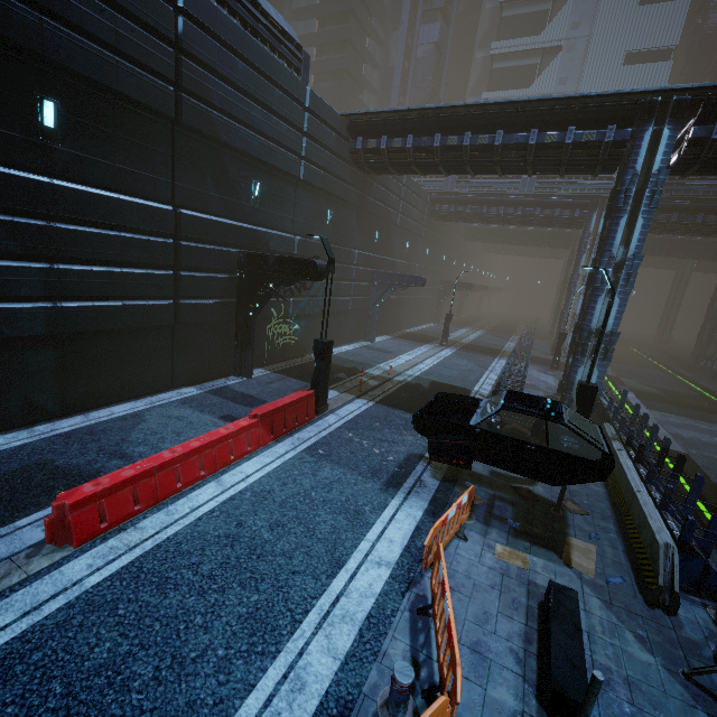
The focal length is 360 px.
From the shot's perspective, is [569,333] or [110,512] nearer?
[110,512]

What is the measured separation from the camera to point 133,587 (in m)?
5.14

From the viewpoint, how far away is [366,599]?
5422mm

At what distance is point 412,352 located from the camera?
23.7 m

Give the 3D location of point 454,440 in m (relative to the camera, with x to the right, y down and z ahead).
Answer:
(2.09, 1.80, 7.82)

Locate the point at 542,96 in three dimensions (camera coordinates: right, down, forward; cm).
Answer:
(708, -1005, 1377)

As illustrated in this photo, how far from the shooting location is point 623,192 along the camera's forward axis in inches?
535

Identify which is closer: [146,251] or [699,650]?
[699,650]

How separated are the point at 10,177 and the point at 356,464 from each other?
992 cm

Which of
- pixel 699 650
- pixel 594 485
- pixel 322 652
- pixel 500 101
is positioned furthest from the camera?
pixel 500 101

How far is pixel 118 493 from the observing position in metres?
6.16

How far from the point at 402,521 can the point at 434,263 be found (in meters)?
33.4

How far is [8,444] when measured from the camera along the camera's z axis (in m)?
8.13

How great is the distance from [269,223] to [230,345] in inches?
209

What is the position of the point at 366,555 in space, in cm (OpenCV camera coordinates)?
(15, 344, 628)

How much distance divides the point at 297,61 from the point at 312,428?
14.8m

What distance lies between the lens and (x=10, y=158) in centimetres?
766

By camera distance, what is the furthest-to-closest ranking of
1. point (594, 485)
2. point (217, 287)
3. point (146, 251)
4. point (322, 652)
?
point (217, 287)
point (146, 251)
point (594, 485)
point (322, 652)

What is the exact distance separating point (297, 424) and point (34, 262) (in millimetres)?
7422

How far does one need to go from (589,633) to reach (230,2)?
18350mm

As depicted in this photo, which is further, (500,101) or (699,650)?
(500,101)

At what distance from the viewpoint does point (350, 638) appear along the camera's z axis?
15.8ft

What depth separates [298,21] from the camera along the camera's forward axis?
141ft
